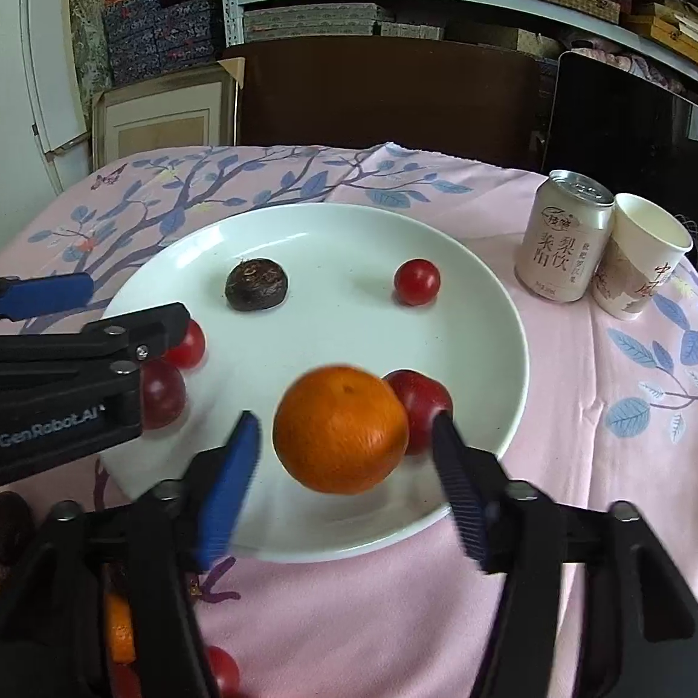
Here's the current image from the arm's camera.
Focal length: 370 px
**Question:** I need the width of the dark purple wrinkled fruit located at column 258, row 281.
**Answer:** 4 cm

